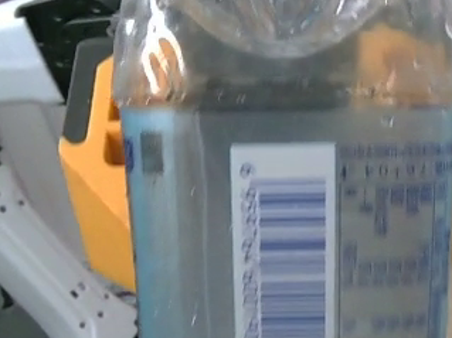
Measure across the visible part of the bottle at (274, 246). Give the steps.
Actual size ≈ 4.7 cm
Opposite edges: (135, 246), (449, 246)
Size in the image = 449 - 135 = 314 px
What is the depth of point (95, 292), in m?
0.476
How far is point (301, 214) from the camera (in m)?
0.076
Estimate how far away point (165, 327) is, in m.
0.084
